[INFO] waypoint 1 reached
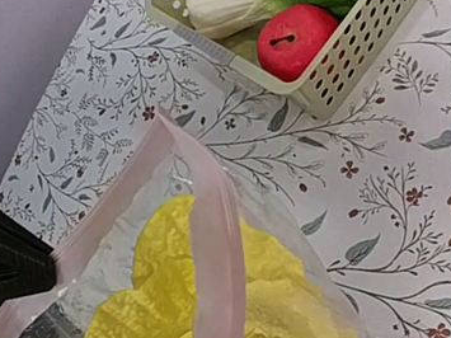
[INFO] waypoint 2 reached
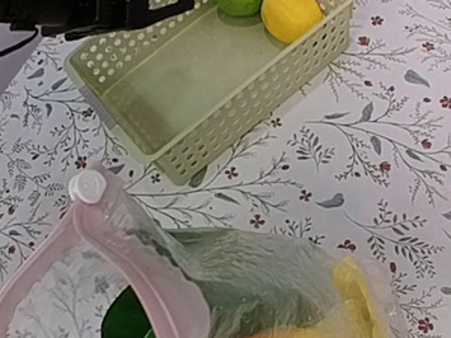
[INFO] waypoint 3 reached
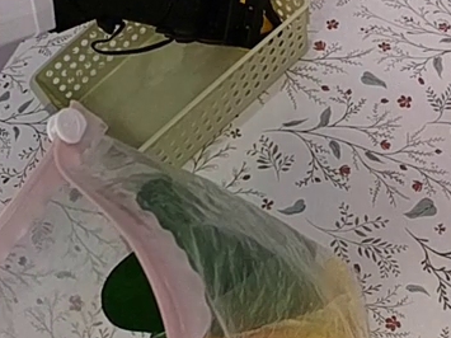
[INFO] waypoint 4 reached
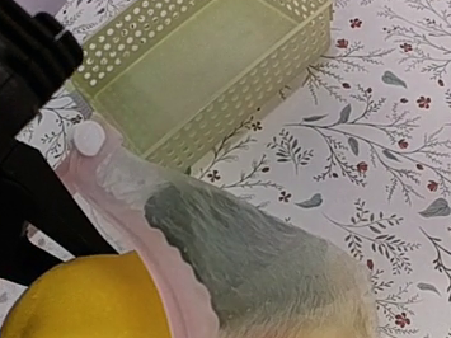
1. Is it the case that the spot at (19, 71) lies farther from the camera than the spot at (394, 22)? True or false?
false
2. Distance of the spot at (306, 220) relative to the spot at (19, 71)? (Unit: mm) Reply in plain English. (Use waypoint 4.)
The Euclidean distance from the spot at (19, 71) to the spot at (306, 220) measures 394 mm.
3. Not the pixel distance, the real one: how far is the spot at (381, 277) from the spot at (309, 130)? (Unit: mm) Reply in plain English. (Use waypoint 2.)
Measured point to point, the spot at (381, 277) and the spot at (309, 130) are 174 mm apart.
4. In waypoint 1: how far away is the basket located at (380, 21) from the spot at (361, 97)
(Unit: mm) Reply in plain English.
Straight-line distance, the spot at (361, 97) to the basket located at (380, 21): 67 mm.
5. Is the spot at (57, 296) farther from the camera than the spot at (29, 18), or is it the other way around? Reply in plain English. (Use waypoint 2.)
Seen from the camera, of the spot at (57, 296) and the spot at (29, 18) the further one is the spot at (57, 296).
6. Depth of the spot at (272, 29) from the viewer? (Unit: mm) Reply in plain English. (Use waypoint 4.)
The depth at the spot at (272, 29) is 547 mm.
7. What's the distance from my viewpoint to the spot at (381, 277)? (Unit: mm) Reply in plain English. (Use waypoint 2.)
In camera coordinates, the spot at (381, 277) has a depth of 376 mm.
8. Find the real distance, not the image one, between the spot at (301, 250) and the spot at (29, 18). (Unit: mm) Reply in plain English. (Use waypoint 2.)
The distance from the spot at (301, 250) to the spot at (29, 18) is 300 mm.
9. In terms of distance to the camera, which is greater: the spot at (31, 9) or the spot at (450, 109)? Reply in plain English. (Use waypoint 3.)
For the spot at (31, 9) versus the spot at (450, 109), the deeper object is the spot at (450, 109).
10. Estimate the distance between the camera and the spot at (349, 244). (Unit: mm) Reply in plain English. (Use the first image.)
The camera is separated from the spot at (349, 244) by 325 mm.
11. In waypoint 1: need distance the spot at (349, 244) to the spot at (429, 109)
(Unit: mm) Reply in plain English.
The distance separating the spot at (349, 244) and the spot at (429, 109) is roughly 126 mm.
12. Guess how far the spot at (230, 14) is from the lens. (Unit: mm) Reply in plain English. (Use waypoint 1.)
The photo places the spot at (230, 14) at a depth of 398 mm.
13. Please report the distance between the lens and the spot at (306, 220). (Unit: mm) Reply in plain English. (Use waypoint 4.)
The spot at (306, 220) sits 431 mm from the camera.
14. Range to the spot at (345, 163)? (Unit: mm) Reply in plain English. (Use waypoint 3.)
Judging by eye, the spot at (345, 163) is 442 mm from the camera.
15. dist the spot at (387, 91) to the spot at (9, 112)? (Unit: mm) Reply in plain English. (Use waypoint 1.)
The straight-line distance between the spot at (387, 91) and the spot at (9, 112) is 554 mm.
